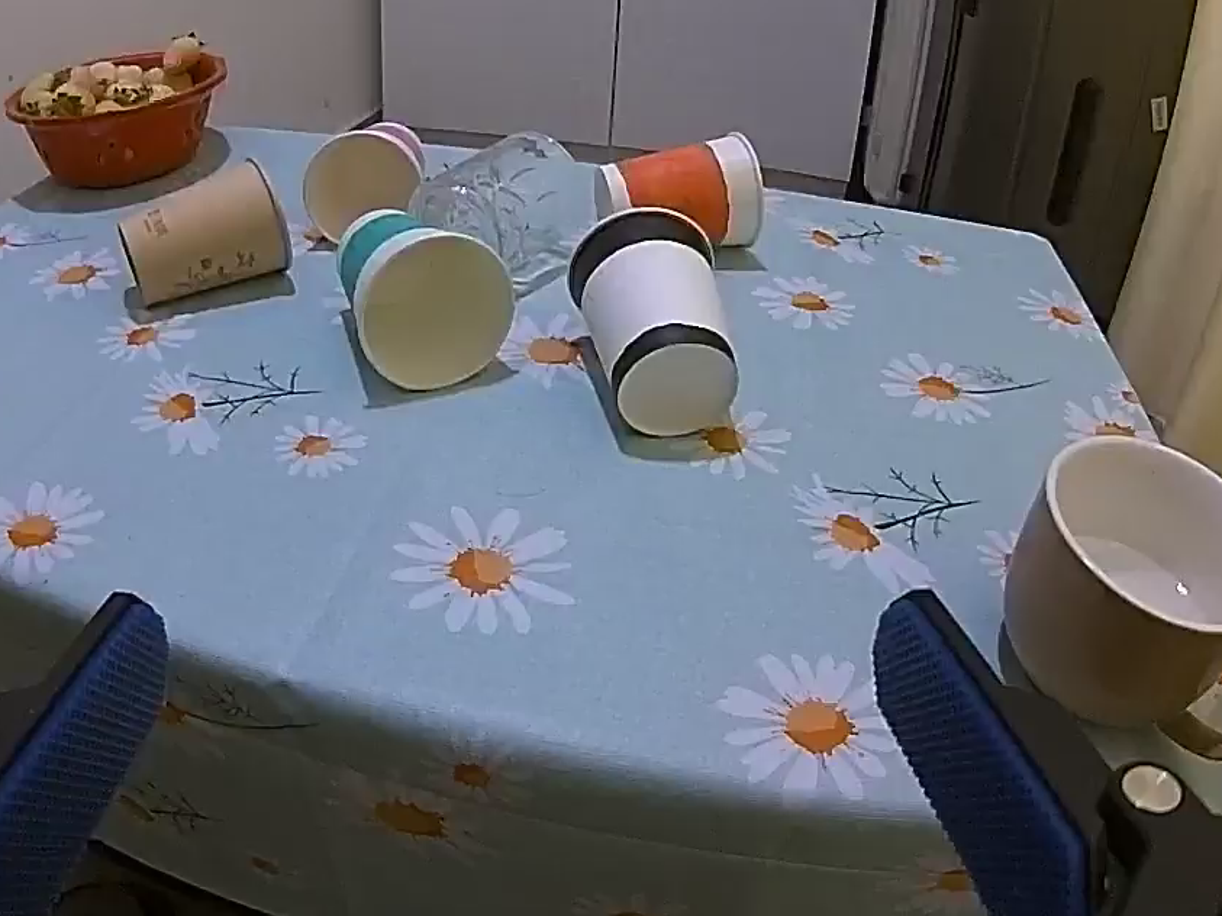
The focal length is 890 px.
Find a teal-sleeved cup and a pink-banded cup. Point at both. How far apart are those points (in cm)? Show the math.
Teal-sleeved cup: at (422, 306), depth ~ 39.9 cm
Pink-banded cup: at (360, 183), depth ~ 52.2 cm
Offset across the image ~ 9.7 cm
Depth offset = 52.2 - 39.9 = 12.3 cm
Distance = sqrt(offset across the image**2 + depth offset**2) = sqrt(9.7**2 + 12.3**2) = 15.7 cm
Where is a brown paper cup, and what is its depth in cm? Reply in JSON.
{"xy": [206, 254], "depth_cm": 46.6}
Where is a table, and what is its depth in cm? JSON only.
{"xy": [263, 629], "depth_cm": 29.1}
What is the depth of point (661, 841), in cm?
25.8
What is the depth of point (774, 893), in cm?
26.0
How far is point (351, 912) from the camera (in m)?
0.370
